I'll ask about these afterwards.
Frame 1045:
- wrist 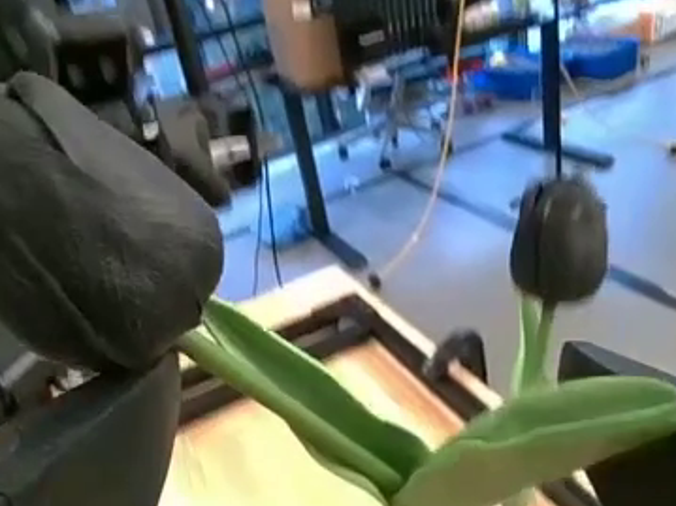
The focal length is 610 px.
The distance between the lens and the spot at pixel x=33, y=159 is 3.4 inches.
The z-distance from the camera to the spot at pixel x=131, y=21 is 12.7 inches.
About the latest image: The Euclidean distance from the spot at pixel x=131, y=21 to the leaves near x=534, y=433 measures 12.3 inches.
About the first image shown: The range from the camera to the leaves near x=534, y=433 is 3.3 inches.
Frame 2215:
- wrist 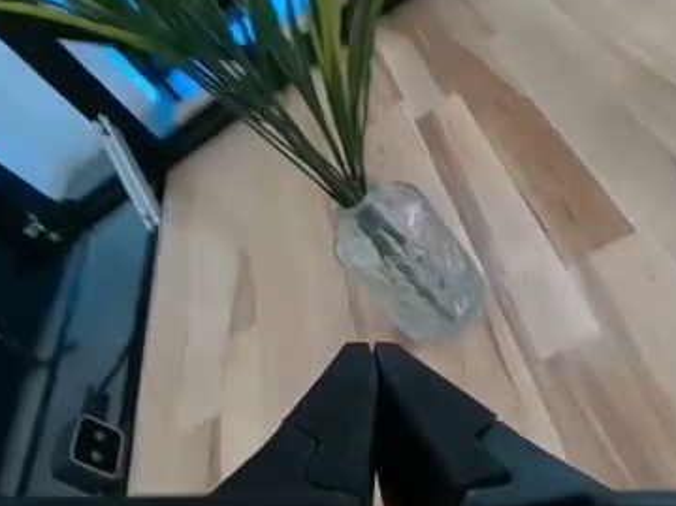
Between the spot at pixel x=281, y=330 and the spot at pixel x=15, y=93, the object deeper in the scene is the spot at pixel x=15, y=93.
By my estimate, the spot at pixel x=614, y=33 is 18.4 inches from the camera.
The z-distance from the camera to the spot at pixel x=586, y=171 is 15.7 inches.
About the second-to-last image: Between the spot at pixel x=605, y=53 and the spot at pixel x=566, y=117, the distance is 20.3 inches.
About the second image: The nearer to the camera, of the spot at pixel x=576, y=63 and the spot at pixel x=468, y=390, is the spot at pixel x=468, y=390.
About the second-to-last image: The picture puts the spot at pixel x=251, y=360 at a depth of 4.1 inches.
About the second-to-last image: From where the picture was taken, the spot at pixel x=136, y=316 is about 3.5 inches away.
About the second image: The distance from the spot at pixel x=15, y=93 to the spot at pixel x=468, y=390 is 146.2 inches.
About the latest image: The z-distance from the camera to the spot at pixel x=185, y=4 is 9.9 inches.
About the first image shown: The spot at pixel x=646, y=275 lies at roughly 84.9 inches from the camera.
